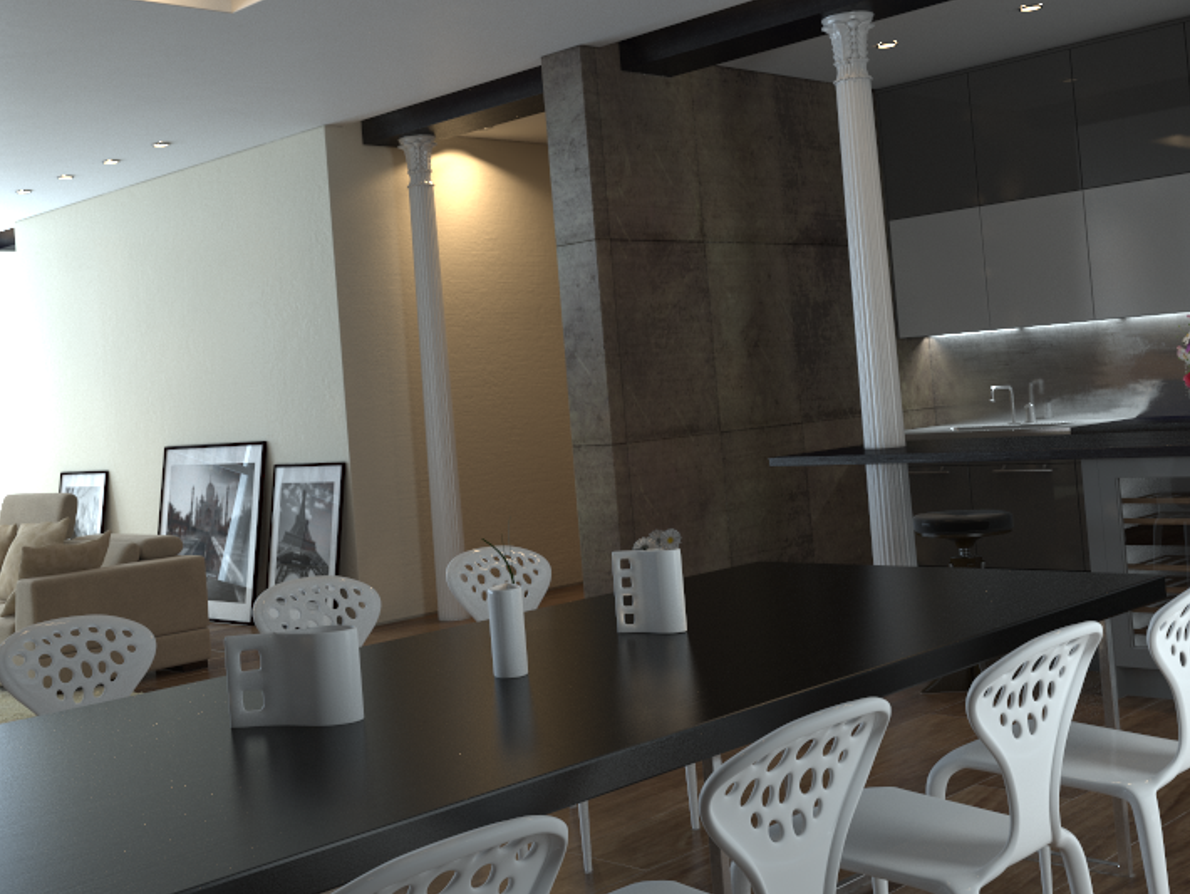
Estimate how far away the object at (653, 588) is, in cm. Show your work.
Edge pixels: (654, 530), (654, 633)
True size ~ 23.6 cm
Size in the image = 633 - 530 = 103 px
Focal length ~ 1490 px
Depth = focal length * true size / size in the image = 1490 * 23.6 / 103 = 341.4 cm
